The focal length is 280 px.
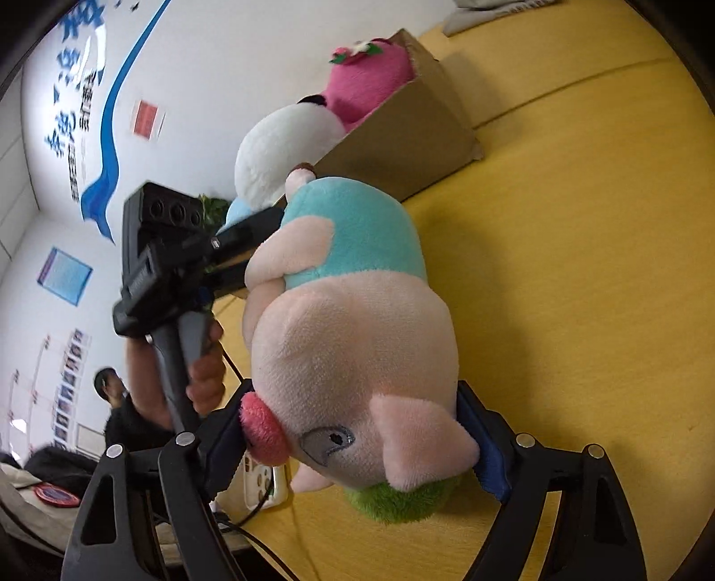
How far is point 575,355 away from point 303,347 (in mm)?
120

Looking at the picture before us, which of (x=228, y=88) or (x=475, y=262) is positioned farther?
(x=228, y=88)

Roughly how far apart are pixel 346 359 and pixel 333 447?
0.103 feet

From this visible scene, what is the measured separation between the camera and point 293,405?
8.1 centimetres

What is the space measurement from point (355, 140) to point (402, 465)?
208 millimetres

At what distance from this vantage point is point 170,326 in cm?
19.4

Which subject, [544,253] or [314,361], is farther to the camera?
[544,253]

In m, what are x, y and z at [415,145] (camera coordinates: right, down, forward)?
(0.046, -0.124, 0.180)

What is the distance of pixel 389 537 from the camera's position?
12.6 cm

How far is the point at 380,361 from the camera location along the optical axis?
85mm

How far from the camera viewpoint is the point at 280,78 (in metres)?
0.744

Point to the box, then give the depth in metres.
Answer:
(401, 134), 0.173 metres

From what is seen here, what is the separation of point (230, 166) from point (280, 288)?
1.375 metres

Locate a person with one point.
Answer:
(112, 385)

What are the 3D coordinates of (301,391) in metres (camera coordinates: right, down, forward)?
(-0.016, 0.026, 0.080)

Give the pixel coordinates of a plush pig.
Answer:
(353, 321)

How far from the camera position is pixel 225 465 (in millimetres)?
73

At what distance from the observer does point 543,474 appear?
0.178 ft

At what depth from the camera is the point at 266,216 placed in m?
0.164
